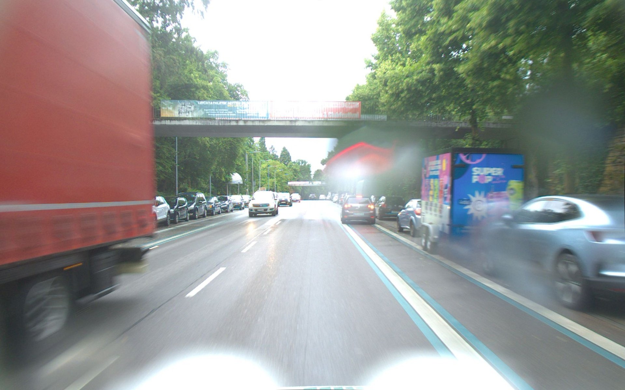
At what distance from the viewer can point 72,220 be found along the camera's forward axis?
533 cm

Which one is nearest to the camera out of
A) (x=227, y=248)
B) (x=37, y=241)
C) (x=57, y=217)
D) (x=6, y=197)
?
(x=6, y=197)

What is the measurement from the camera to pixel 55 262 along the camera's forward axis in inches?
197

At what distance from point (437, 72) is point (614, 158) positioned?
8230mm

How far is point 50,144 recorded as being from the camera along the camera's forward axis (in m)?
4.92

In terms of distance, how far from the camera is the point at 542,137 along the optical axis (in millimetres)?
28509

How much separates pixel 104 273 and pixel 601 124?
2248 cm

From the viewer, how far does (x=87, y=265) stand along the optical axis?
5787 millimetres

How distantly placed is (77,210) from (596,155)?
76.7 feet

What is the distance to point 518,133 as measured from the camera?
1172 inches

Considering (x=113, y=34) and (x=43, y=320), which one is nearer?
(x=43, y=320)

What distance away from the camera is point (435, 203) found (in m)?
14.5

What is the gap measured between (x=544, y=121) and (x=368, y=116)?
35.5ft

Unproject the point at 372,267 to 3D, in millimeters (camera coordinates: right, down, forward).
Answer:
(1134, 1516, 10948)

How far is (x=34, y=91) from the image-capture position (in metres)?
4.71

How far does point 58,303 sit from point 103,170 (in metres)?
1.63

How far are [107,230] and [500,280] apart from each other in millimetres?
6807

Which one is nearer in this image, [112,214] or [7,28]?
[7,28]

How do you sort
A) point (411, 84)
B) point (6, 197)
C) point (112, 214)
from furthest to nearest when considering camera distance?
point (411, 84) → point (112, 214) → point (6, 197)

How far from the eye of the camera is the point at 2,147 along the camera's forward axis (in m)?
4.18

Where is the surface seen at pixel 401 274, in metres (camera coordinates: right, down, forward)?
(1.64, 1.53, 10.26)

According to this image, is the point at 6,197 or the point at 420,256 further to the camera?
the point at 420,256

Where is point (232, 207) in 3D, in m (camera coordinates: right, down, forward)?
(-7.93, 1.37, 49.25)
